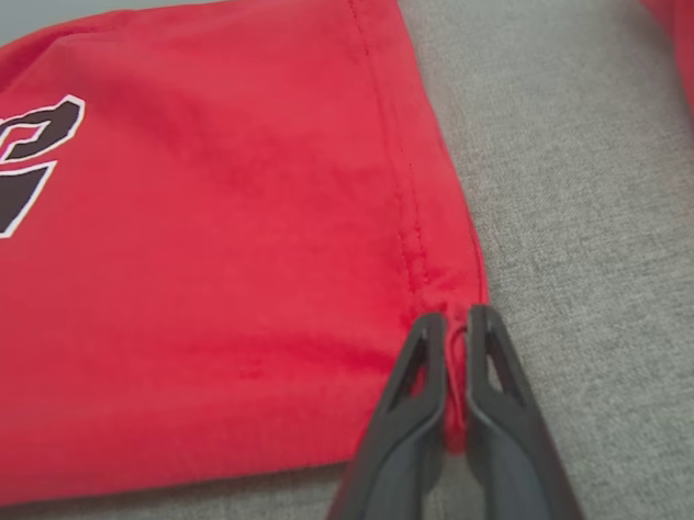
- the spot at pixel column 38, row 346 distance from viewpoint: 15 centimeters.
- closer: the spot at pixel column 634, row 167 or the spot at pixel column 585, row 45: The spot at pixel column 634, row 167.
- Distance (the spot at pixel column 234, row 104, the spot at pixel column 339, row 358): 11 centimeters.
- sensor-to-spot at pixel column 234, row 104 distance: 19 centimeters.
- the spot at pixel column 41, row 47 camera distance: 27 centimeters.
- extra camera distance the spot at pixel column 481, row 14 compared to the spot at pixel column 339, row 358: 9 centimeters.
